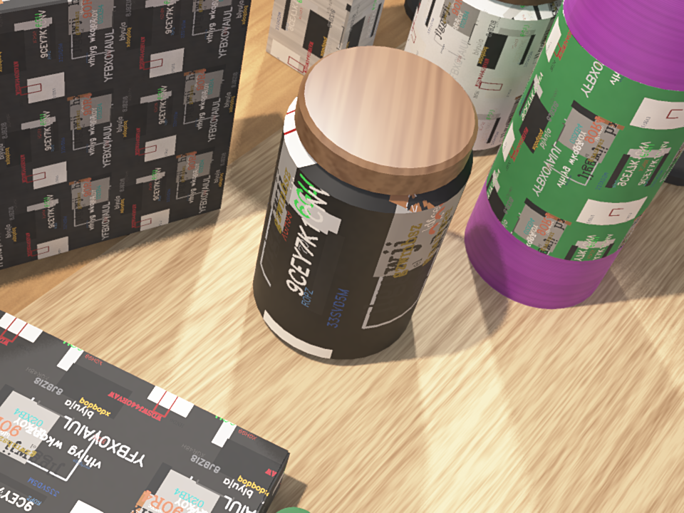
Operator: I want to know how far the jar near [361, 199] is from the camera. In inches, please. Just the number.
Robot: 15.7
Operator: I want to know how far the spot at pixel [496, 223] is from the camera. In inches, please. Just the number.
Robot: 20.0
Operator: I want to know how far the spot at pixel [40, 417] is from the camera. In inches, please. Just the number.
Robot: 15.9
